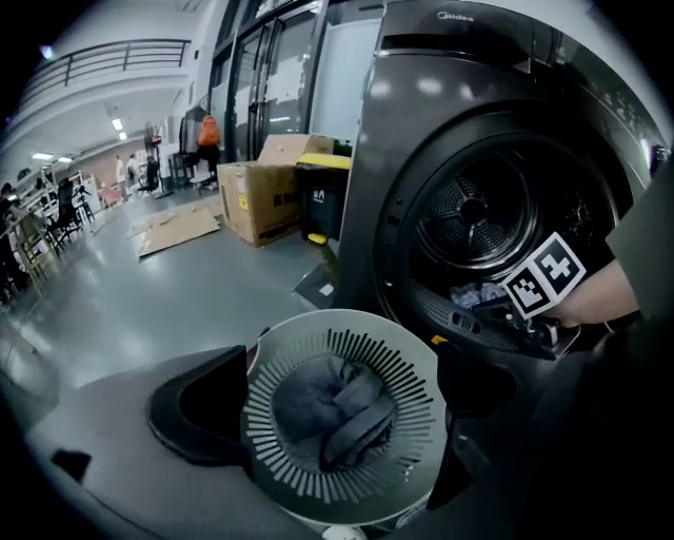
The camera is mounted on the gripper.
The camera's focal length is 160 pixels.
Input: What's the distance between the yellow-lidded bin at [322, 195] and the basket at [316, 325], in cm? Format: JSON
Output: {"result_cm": 73.6}
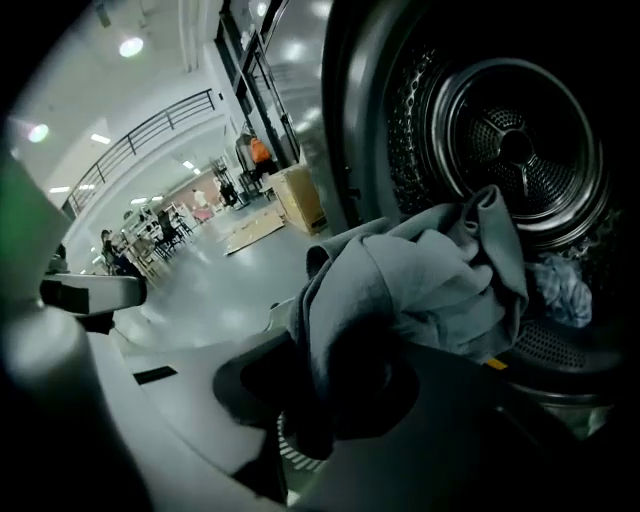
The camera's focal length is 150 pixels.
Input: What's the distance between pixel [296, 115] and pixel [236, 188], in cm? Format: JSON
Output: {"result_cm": 476.8}
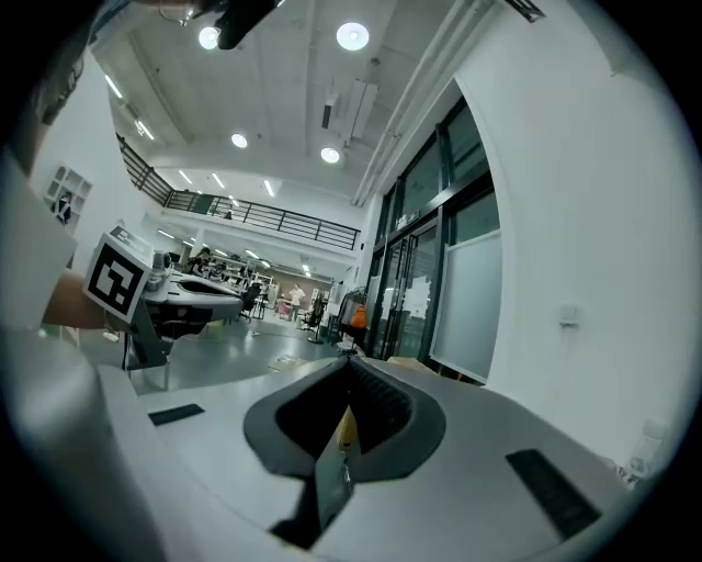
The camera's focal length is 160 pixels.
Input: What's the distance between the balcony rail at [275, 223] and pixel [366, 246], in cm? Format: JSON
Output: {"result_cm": 312.2}
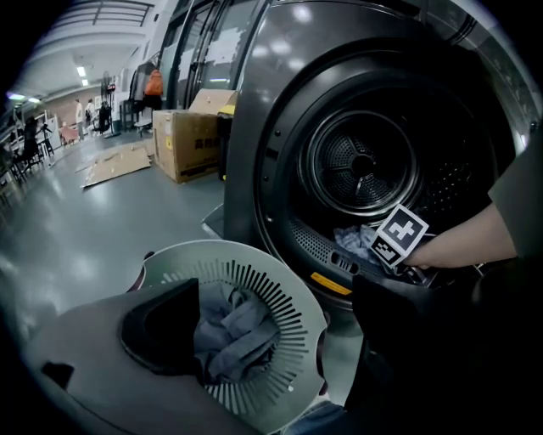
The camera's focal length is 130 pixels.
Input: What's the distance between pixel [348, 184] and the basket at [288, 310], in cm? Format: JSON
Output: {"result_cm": 56.9}
